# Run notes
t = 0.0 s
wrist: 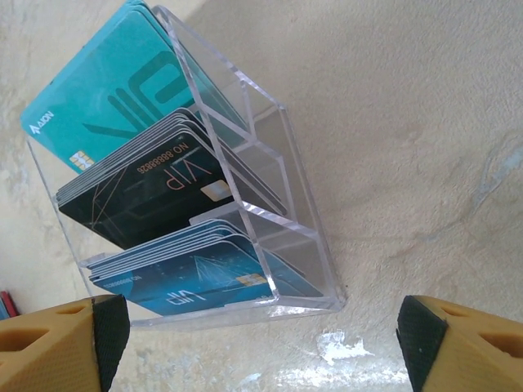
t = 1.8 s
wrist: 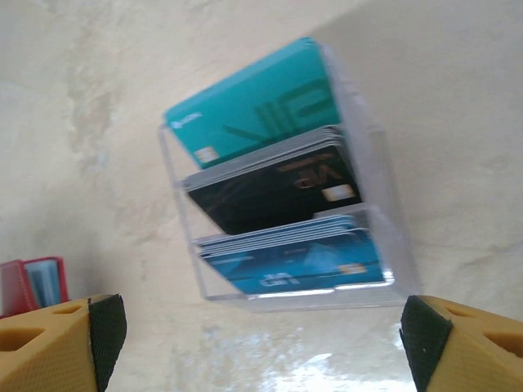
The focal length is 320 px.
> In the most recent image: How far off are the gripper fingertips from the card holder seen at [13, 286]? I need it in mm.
roughly 257 millimeters
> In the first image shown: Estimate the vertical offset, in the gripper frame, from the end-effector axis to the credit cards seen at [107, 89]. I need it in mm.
It's 54 millimeters up.
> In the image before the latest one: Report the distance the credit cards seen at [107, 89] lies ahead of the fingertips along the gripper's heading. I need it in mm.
About 52 millimeters along the axis.
